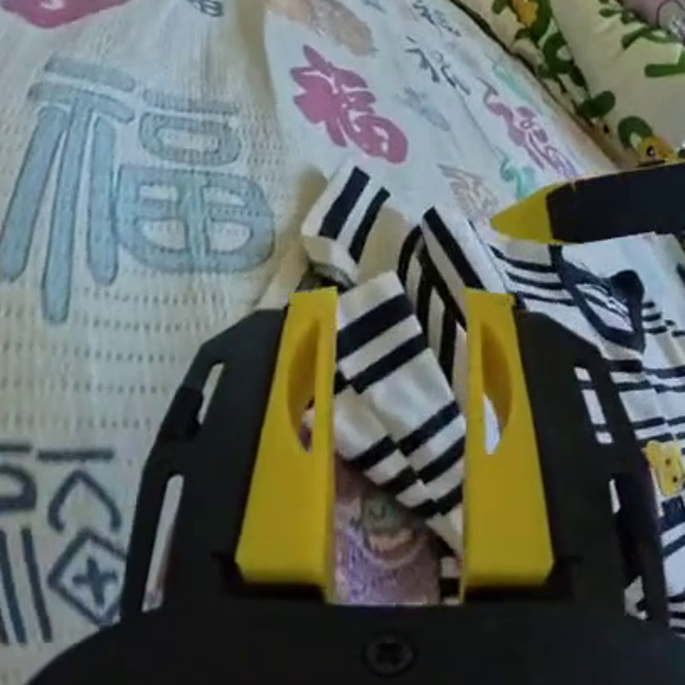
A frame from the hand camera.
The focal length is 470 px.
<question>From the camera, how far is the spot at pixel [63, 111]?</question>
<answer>Around 19.0cm.</answer>
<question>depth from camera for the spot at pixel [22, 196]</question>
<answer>Close to 16.3cm.</answer>
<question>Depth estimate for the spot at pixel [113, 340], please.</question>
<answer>Estimated at 16.3cm.</answer>
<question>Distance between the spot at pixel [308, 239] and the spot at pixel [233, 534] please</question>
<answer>Estimated: 17.8cm.</answer>
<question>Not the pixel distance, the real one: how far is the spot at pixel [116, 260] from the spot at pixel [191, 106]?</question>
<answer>Straight line: 11.8cm.</answer>
